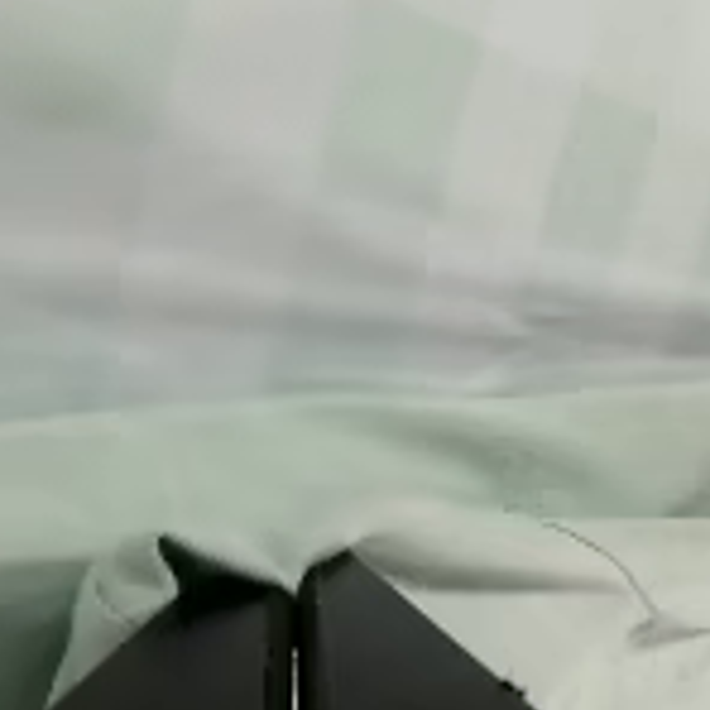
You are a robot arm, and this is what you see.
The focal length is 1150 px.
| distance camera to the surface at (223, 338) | 23 centimeters |
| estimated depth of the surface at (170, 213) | 21 centimeters |
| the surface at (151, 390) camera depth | 22 centimeters |
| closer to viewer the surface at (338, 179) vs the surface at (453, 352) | the surface at (338, 179) |
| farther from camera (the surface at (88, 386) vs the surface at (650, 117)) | the surface at (650, 117) |
